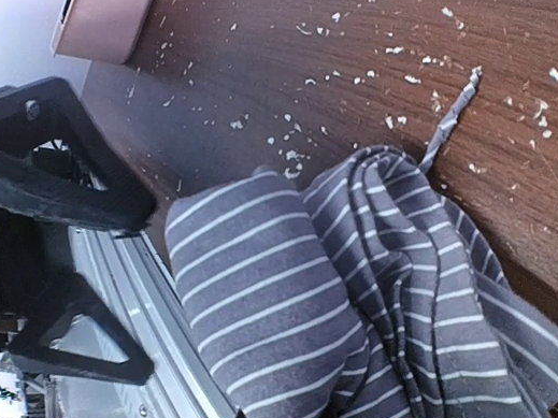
Work out which of pixel x=320, y=369 and pixel x=75, y=311 is closer to the camera. Pixel x=320, y=369
Camera-to-pixel x=515, y=143 range? 0.083m
Which is the more distant of pixel x=22, y=4 and pixel x=81, y=82? Pixel x=81, y=82
Which one is closer to the lens, pixel x=416, y=113 or pixel x=476, y=335, in this image? Pixel x=476, y=335
I'd like to know the distance between pixel x=476, y=335 and pixel x=75, y=311. 0.185m
Let me check the distance from pixel x=320, y=369 to pixel x=22, y=4. 0.740m
